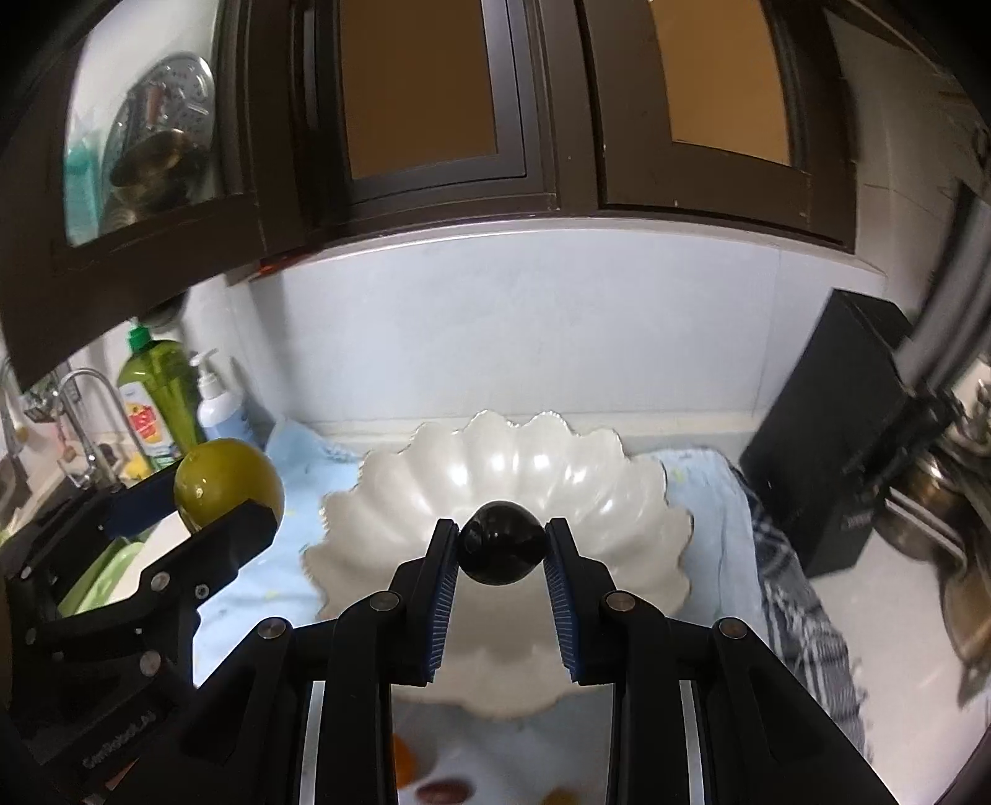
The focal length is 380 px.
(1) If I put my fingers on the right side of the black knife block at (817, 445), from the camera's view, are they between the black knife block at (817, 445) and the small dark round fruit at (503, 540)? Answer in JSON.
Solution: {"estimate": "no"}
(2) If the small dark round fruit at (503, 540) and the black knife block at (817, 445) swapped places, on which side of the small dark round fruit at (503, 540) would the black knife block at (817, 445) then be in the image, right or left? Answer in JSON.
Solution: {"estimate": "left"}
